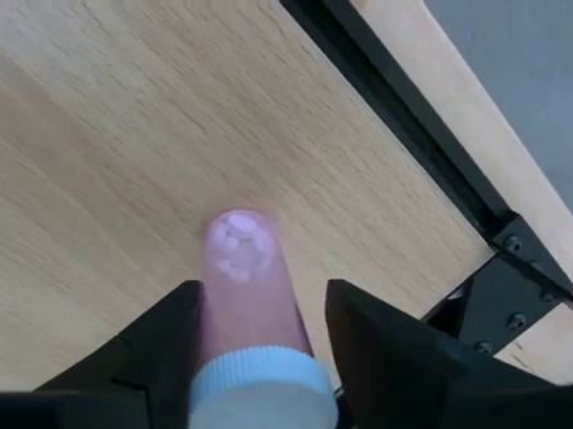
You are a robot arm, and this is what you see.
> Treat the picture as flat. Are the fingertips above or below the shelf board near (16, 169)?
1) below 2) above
1
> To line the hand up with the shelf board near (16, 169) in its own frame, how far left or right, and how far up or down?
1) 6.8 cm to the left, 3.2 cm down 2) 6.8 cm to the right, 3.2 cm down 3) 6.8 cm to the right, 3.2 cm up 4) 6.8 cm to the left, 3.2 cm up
4
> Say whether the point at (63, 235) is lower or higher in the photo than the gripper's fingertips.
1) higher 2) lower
1
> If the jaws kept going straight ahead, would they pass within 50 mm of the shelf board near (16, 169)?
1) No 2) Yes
1
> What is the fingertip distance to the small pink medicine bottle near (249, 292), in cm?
1.4 cm
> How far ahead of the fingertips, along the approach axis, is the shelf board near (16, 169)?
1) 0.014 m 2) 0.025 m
1
